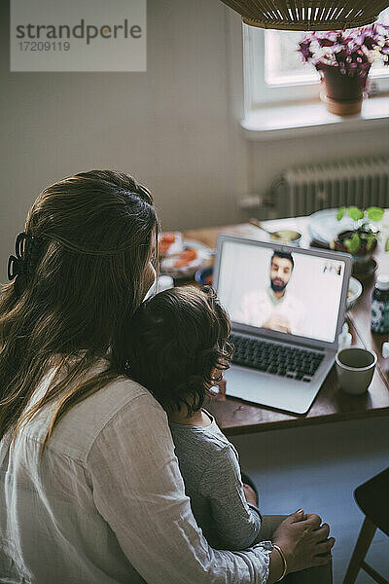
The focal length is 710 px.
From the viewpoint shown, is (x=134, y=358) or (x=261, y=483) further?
(x=261, y=483)

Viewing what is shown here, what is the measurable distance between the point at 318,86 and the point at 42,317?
80.4 inches

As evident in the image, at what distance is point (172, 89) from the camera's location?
105 inches

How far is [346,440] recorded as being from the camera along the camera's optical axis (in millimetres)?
2400

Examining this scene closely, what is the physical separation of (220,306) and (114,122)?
161 cm

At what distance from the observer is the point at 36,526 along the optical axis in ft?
3.72

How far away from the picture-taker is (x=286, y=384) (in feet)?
5.30

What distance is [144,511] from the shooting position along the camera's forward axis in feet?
3.53

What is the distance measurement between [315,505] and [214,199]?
130 cm

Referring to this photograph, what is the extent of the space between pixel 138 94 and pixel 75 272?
1686 millimetres

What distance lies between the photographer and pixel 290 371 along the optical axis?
1.66 meters

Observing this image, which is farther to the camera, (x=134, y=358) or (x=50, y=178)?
(x=50, y=178)

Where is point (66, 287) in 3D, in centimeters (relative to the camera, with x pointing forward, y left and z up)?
(114, 20, 1)

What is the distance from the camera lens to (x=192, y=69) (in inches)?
104

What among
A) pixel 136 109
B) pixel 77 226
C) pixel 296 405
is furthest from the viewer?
pixel 136 109

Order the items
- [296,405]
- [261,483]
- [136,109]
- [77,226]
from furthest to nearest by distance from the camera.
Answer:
[136,109] > [261,483] > [296,405] > [77,226]

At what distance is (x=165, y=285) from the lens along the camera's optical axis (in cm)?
196

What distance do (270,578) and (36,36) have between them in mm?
1991

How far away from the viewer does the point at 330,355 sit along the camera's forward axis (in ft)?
5.56

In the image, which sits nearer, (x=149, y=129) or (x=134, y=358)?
(x=134, y=358)

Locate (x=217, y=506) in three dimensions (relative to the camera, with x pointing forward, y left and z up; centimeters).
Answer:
(130, -4, -39)

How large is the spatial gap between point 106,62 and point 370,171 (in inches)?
43.7

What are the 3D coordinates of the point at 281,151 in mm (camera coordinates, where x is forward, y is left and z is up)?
(2834, -347, 560)
